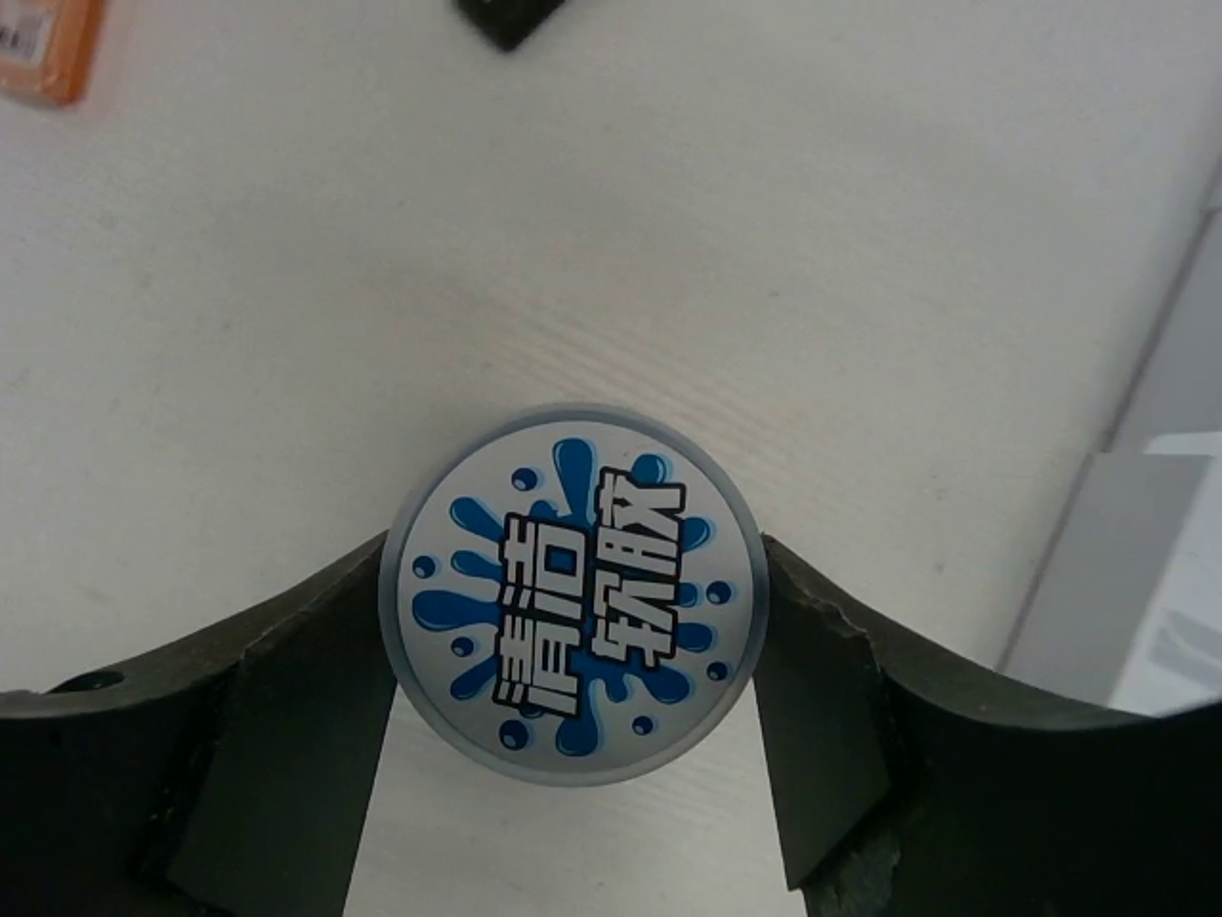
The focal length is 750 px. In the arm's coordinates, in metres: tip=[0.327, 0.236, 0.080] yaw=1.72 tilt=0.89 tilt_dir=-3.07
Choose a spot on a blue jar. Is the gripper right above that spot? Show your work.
Blue jar: pixel (575, 583)
Spot straight below the gripper: (580, 553)
Error right in the picture ~ -0.002 m
Error up in the picture ~ -0.002 m
Picture right, in the arm's axes = (cos(yaw), sin(yaw)) = (cos(1.72), sin(1.72)) = (-0.149, 0.989)
Picture up, in the arm's axes = (-sin(yaw), cos(yaw)) = (-0.989, -0.149)
Move = error right * picture right + error up * picture up = -0.002 * (-0.149, 0.989) + (-0.002) * (-0.989, -0.149) = (0.002, -0.002) m
Target = tip + move = (0.327, 0.236) + (0.002, -0.002) = (0.329, 0.234) m
Length of the move = sqrt(0.002**2 + (-0.002)**2) = 0.003 m
Lined up (within 0.02 m)? 0.003 < 0.02, so yes
